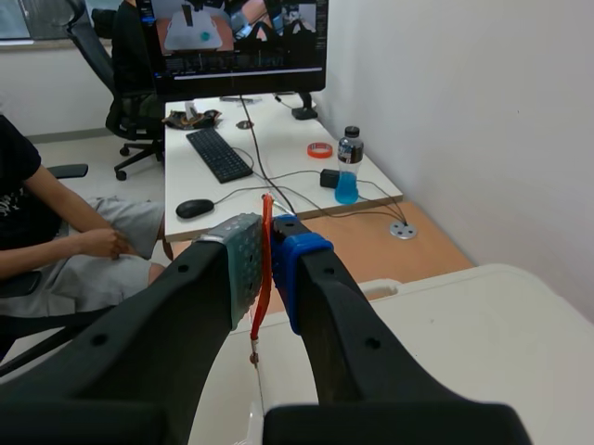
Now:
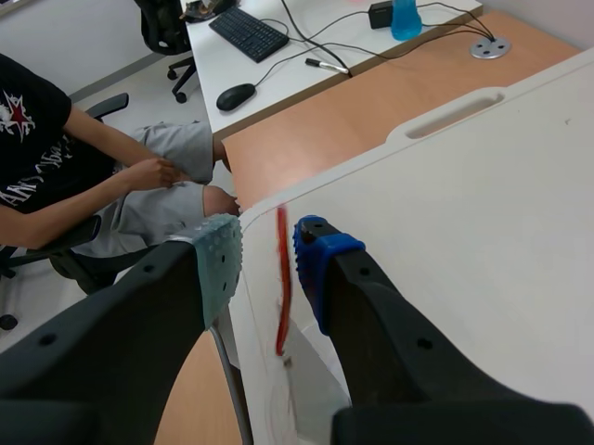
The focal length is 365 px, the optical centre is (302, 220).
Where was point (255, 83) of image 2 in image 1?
[215, 201]
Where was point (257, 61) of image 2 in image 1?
[221, 182]
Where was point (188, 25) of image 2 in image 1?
[167, 129]
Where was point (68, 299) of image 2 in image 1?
out of view
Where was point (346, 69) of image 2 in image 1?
[293, 214]
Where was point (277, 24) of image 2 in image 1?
[245, 156]
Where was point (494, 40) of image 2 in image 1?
[406, 225]
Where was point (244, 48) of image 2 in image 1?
[212, 167]
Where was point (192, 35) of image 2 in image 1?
[169, 139]
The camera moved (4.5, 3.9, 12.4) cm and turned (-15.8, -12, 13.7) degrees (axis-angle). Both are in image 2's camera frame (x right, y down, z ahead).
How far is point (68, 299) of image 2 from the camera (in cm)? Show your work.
In image 1: out of view, so can't triangulate
Depth by eye ≈ 169.8 cm
